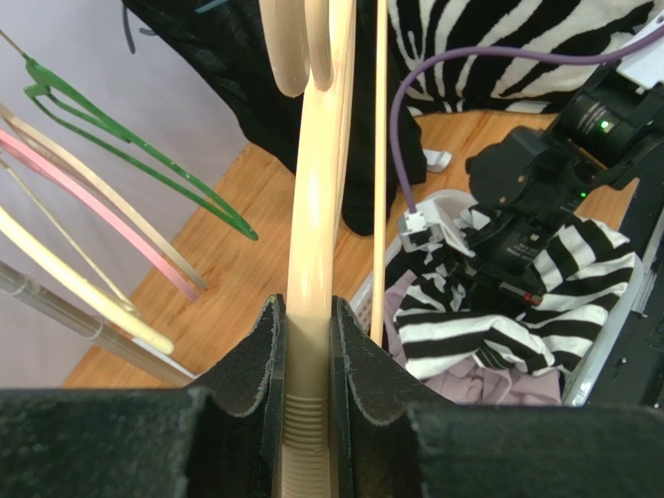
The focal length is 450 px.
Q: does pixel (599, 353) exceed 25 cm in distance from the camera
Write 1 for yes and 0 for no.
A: 1
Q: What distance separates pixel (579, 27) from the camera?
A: 63.8 cm
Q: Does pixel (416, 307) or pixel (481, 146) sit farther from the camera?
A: pixel (481, 146)
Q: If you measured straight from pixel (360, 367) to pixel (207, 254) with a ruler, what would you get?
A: 79.5 cm
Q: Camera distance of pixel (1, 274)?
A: 38.2 cm
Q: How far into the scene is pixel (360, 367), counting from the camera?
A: 8.8 cm
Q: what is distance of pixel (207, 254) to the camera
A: 84.4 cm
